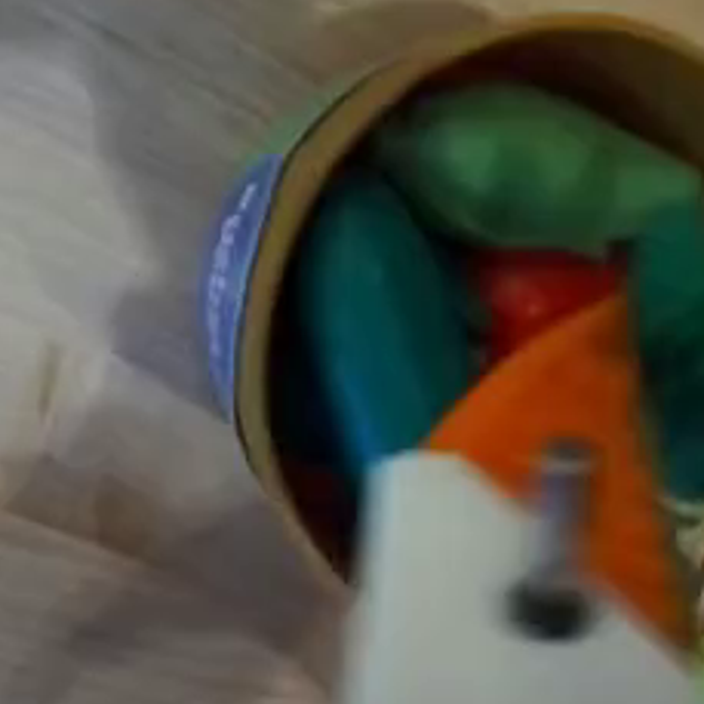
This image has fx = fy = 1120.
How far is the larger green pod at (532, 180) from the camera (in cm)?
24.0
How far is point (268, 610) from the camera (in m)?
0.325
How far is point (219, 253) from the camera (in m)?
0.255
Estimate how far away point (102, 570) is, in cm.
30.2
